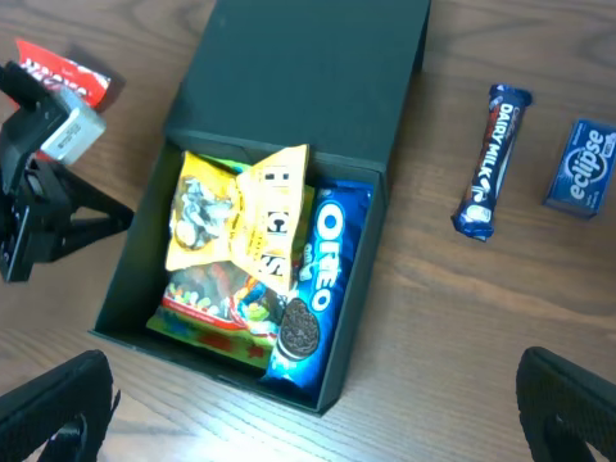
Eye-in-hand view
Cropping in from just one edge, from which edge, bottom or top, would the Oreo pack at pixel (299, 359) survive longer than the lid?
Top
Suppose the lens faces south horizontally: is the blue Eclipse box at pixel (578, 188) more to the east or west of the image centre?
West
